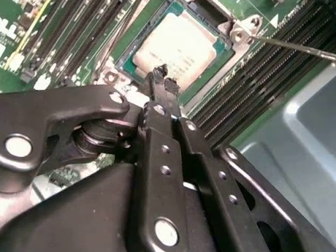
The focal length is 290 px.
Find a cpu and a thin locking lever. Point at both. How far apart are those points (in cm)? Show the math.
Cpu: pixel (180, 47), depth ≈ 18.0 cm
Thin locking lever: pixel (310, 50), depth ≈ 13.8 cm
Offset in the image plane ≈ 5.7 cm
Depth offset = 18.0 − 13.8 = 4.2 cm
Distance = √(offset in the image plane² + depth offset²) = √(5.7² + 4.2²) = 7.1 cm
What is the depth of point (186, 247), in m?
0.062
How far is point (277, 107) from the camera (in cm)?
21.2
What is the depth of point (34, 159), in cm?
6.8
